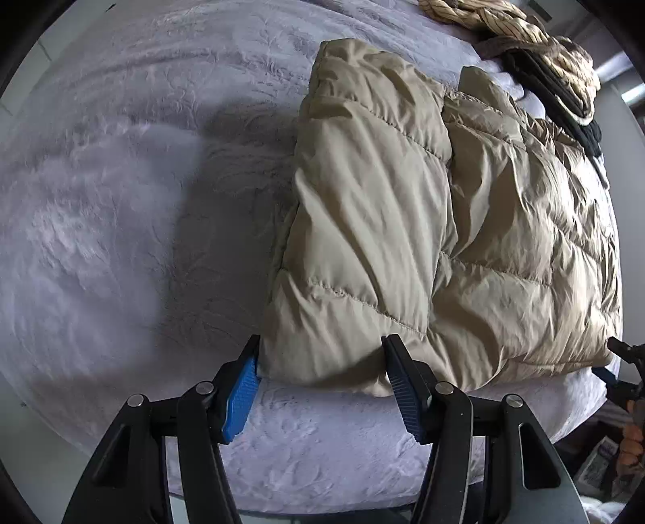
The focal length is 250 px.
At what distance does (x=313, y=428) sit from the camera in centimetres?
14.7

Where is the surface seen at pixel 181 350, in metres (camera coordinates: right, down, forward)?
(-0.103, 0.053, 0.151)

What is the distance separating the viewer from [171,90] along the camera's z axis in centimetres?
17.4

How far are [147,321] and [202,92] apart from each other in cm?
22.4

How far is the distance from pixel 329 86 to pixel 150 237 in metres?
0.166

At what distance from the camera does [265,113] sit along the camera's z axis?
0.627ft

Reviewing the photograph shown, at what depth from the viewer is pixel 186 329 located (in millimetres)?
155

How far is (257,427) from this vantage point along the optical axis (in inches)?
5.56

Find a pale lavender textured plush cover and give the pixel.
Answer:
[121, 194]

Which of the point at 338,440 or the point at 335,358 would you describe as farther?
the point at 338,440

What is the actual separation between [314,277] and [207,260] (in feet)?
0.329

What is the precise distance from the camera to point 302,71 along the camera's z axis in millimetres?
205

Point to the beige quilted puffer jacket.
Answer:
(423, 226)

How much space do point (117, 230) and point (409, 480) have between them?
1.051 ft

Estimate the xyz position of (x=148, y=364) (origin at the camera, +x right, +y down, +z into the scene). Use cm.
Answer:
(-13.1, 6.6, 14.1)

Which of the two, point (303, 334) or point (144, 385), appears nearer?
point (303, 334)

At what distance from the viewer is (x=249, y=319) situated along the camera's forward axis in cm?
16.7

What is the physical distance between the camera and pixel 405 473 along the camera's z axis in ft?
0.484
